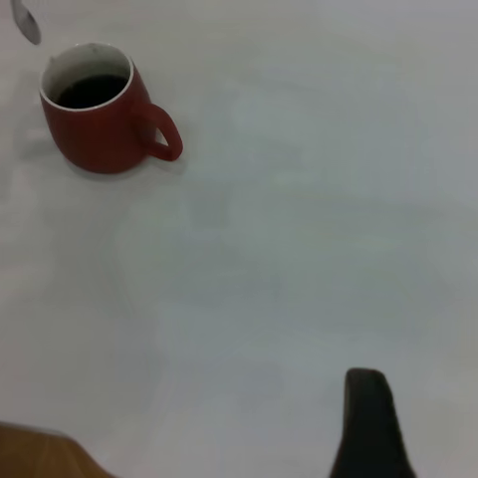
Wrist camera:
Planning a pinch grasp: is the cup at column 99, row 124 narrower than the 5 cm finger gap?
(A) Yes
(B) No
B
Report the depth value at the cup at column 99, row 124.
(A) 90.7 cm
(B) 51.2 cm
B
